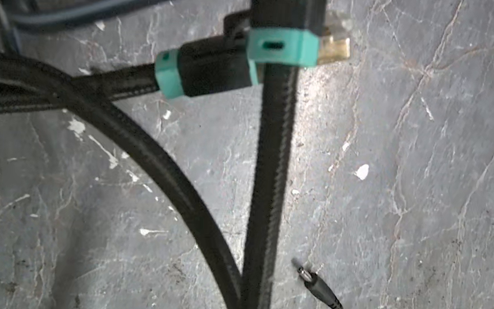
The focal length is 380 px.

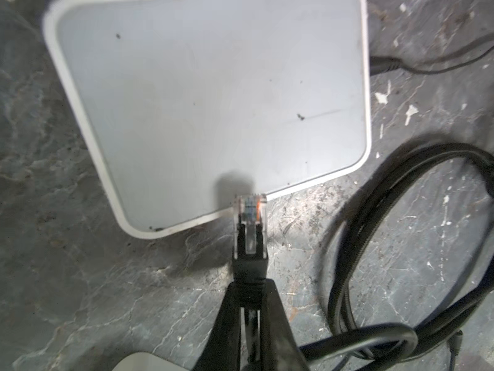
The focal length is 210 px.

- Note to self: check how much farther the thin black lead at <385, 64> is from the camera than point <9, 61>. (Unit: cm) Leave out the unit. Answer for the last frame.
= 3.5
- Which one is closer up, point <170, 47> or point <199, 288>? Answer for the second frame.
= point <170, 47>
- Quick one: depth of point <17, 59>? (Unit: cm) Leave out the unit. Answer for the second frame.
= 6.9
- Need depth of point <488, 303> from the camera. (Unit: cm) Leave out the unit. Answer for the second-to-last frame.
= 24.5
